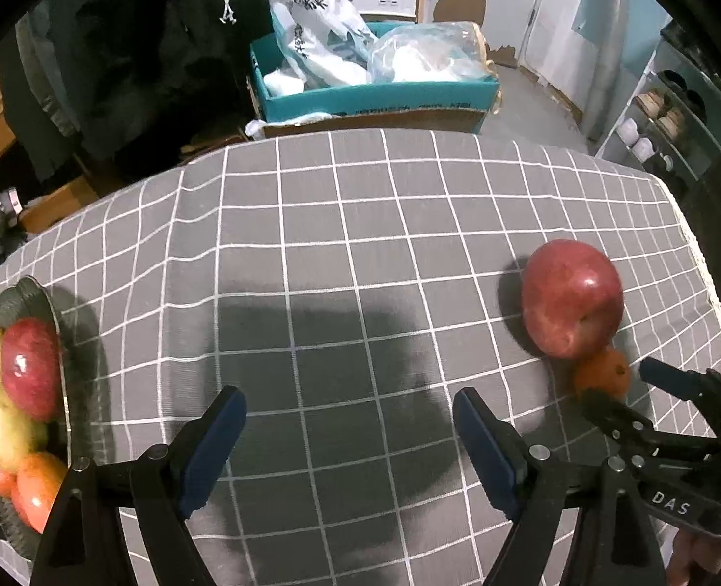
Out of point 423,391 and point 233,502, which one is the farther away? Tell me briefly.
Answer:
My answer is point 423,391.
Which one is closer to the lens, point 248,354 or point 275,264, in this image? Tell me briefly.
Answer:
That's point 248,354.
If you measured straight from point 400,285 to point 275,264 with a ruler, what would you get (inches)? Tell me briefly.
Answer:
They're about 3.0 inches apart.
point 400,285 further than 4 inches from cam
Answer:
yes
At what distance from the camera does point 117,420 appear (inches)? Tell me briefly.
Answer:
5.1 inches.
